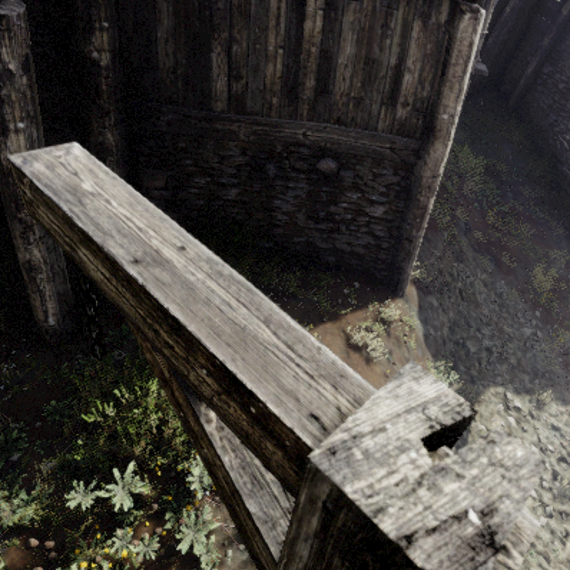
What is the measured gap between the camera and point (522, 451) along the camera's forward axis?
2.55 ft

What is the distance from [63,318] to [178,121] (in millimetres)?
3056

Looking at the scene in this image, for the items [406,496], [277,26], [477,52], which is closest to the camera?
[406,496]

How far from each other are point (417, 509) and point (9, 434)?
5.94 metres

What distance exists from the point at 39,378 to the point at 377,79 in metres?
5.76

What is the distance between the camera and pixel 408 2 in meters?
5.39

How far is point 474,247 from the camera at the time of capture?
440 inches

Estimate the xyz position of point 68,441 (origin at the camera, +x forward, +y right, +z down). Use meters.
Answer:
(5.67, -2.33, 1.67)

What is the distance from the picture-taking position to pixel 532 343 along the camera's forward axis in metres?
10.2

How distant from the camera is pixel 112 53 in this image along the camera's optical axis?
5.92 metres

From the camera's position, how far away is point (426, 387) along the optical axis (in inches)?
33.6

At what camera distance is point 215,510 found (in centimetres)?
531

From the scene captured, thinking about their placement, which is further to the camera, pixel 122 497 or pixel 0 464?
pixel 0 464

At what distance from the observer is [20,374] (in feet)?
20.3

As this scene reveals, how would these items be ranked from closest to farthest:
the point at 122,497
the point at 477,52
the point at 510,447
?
the point at 510,447 → the point at 122,497 → the point at 477,52

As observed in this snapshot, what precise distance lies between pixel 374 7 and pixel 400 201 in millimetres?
3046

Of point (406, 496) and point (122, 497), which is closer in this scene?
point (406, 496)

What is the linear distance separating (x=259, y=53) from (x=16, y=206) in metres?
3.43

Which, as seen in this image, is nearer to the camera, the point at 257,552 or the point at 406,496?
the point at 406,496

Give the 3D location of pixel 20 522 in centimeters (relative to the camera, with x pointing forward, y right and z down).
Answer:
(504, -245, 219)

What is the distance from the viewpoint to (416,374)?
87 centimetres

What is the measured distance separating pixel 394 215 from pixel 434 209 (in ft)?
11.5

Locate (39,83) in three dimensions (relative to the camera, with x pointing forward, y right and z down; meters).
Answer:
(6.41, -3.29, -2.77)
